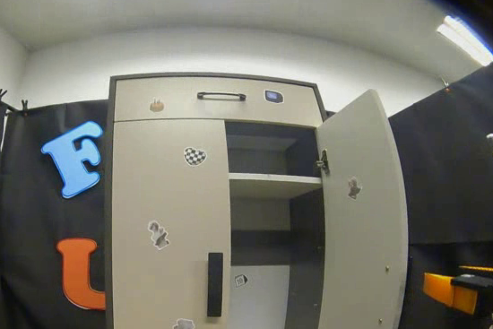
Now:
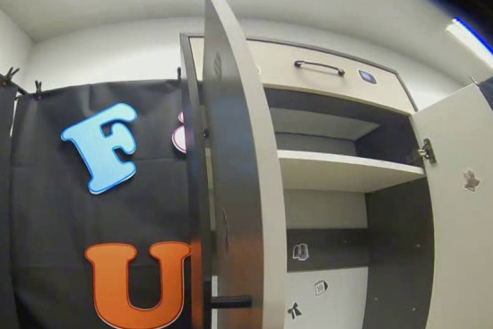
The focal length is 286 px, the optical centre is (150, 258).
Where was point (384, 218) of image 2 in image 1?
[301, 221]
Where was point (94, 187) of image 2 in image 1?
[66, 193]
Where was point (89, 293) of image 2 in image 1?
[59, 278]
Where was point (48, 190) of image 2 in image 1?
[30, 194]
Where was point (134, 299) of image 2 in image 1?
[94, 284]
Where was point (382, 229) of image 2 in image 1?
[299, 231]
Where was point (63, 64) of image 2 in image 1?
[52, 77]
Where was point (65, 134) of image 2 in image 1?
[45, 147]
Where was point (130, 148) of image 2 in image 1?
[95, 160]
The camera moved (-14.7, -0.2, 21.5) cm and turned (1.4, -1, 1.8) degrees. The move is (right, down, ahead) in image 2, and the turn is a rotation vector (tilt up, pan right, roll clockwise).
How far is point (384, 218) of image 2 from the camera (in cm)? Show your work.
Same point in image 1: (301, 221)
Lens distortion: too large to triangulate
Depth by eye ≈ 53.7 cm
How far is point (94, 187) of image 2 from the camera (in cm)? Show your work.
Same point in image 1: (66, 193)
Lens distortion: too large to triangulate
Depth by eye ≈ 87.5 cm
